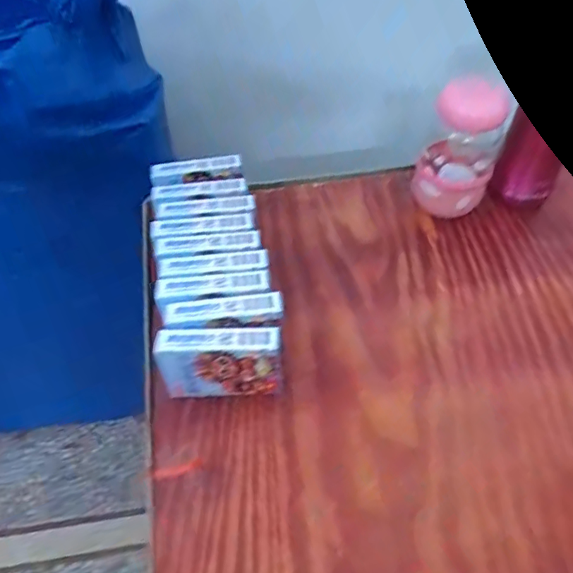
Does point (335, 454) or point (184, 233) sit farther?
point (184, 233)

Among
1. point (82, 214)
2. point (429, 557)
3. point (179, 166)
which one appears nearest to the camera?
point (429, 557)

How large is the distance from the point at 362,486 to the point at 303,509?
0.152ft

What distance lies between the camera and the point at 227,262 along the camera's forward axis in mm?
430

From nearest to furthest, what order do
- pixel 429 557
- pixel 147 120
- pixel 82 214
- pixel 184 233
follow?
pixel 429 557 → pixel 184 233 → pixel 147 120 → pixel 82 214

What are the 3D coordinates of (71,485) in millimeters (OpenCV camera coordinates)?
(-431, 399, 1013)

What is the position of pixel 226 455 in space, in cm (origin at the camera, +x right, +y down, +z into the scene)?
(-4.6, 13.1, 39.2)

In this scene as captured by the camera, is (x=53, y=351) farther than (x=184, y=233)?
Yes

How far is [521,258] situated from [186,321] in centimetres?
35.0

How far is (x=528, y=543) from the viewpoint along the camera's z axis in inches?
13.68

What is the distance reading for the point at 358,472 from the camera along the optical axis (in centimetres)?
37.9

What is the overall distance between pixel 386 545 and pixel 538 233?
1.220 ft

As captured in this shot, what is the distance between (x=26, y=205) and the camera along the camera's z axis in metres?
0.66

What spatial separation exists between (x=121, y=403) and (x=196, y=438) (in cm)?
88.7

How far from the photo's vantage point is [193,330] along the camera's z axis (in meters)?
0.39

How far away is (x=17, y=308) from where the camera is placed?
2.965 feet

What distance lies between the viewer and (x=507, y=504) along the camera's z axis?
362mm

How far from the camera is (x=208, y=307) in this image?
402mm

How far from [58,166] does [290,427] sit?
0.42 meters

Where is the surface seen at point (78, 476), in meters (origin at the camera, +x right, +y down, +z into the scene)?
(-0.422, 0.386, 1.024)

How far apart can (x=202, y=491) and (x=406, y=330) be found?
8.64 inches

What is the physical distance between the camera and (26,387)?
42.22 inches

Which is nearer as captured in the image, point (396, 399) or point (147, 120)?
point (396, 399)
